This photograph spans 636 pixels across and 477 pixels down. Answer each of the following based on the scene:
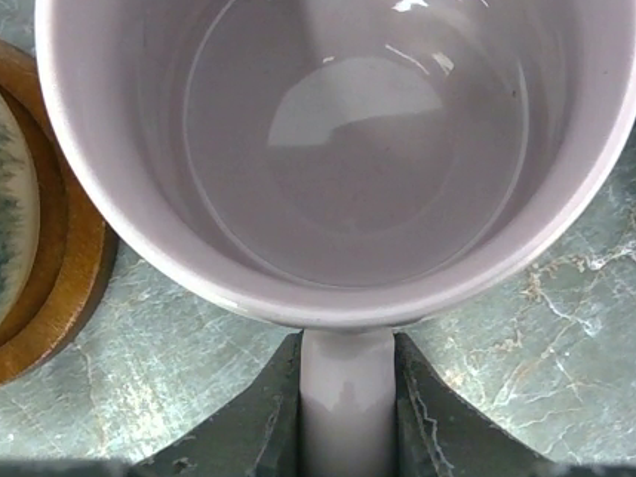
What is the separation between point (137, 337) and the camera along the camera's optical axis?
0.196m

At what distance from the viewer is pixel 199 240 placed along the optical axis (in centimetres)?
10.0

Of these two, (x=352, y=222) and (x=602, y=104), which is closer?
(x=602, y=104)

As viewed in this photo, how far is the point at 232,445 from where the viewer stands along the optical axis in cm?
8.2

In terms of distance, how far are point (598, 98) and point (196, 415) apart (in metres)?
0.148

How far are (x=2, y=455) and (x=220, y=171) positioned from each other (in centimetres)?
13.3

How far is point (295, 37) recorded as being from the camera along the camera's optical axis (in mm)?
135

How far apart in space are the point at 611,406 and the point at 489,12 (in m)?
0.125

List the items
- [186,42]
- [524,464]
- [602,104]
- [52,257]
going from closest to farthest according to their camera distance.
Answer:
[524,464]
[602,104]
[186,42]
[52,257]

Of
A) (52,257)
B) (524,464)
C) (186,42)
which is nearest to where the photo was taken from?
(524,464)

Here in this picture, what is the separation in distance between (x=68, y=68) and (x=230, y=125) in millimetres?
40

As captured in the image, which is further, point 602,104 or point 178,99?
point 178,99

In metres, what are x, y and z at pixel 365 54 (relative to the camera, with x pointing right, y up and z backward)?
(0.010, 0.038, -0.136)

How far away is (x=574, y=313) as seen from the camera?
0.186 m

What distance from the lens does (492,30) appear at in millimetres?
126

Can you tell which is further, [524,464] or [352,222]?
[352,222]

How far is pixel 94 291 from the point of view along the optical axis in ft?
0.616

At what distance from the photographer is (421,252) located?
12.4 cm

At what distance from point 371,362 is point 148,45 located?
0.068 meters

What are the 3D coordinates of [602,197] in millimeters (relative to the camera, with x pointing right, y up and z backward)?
(84, 12, -184)

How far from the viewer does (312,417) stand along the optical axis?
0.343 feet

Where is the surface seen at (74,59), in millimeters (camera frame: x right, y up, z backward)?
(-36, 27, -100)

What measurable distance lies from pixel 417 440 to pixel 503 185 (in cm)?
5.9
